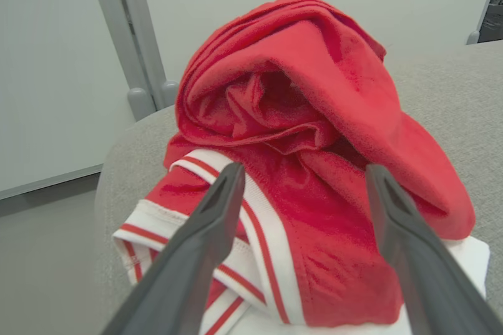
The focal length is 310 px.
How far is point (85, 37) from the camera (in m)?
0.543
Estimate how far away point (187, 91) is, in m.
0.175
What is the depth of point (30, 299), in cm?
54.6
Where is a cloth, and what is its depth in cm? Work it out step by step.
Pixel: (286, 106)
Opposite edges: (180, 86), (399, 309)
Size in the image = √((399 − 180)² + (309 − 86)²) = 313 px
Actual size ≈ 16.7 cm
Distance from the camera = focal length × actual size ÷ size in the image = 310 × 16.7 ÷ 313 = 16.5 cm
